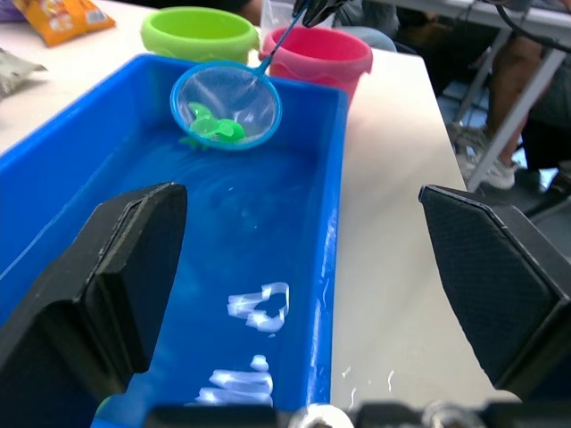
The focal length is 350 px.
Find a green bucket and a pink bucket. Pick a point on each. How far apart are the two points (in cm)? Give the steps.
Green bucket: at (165, 39), depth ≈ 31.7 cm
Pink bucket: at (326, 48), depth ≈ 41.3 cm
Offset across the image ≈ 16.2 cm
Depth offset = 41.3 − 31.7 = 9.6 cm
Straight-line distance = √(offset across the image² + depth offset²) = √(16.2² + 9.6²) = 18.8 cm
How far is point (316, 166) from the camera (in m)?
0.332
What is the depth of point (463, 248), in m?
0.080
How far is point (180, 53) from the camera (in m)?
0.315
